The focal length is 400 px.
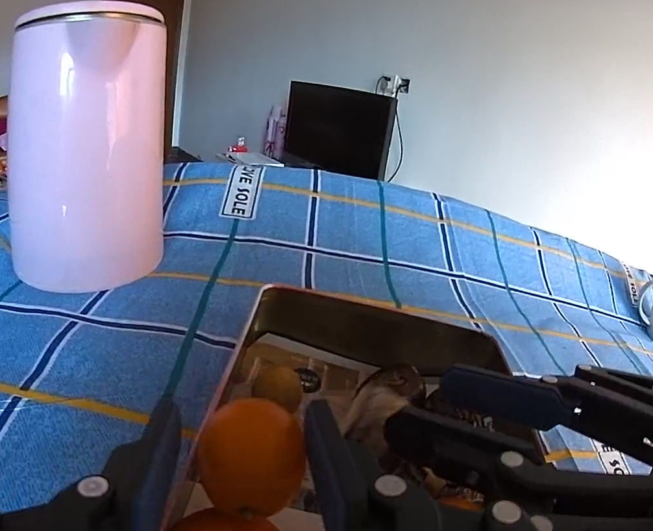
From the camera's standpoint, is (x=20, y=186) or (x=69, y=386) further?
(x=20, y=186)

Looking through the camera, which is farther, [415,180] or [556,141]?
[415,180]

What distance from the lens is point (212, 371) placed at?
21.3cm

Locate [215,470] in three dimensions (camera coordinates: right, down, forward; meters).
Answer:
(-0.027, 0.052, 0.089)

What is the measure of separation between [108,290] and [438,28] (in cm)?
176.8

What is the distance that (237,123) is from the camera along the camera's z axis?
9.893 ft

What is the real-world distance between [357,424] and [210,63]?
12.640 ft

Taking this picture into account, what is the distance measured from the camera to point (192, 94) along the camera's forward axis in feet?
12.16

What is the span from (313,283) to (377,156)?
57.31 inches

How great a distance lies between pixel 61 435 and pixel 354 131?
1.79 meters

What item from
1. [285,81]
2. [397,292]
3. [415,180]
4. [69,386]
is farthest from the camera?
[285,81]

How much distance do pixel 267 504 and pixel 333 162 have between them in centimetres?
191.2

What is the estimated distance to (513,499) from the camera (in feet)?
0.28

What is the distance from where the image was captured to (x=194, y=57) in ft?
11.71

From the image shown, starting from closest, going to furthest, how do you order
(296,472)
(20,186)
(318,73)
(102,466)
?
(296,472)
(102,466)
(20,186)
(318,73)

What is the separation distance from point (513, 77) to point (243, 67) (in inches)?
87.13

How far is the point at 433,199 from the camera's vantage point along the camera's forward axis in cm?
48.2

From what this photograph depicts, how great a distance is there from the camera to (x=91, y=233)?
248 millimetres

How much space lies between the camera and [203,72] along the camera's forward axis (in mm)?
3425

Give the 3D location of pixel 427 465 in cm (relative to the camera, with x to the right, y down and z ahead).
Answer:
(3.5, 6.2, 11.3)

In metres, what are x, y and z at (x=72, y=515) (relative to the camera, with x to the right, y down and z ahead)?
(-0.046, 0.048, 0.053)

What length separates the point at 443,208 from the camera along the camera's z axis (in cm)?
47.7

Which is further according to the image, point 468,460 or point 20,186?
point 20,186
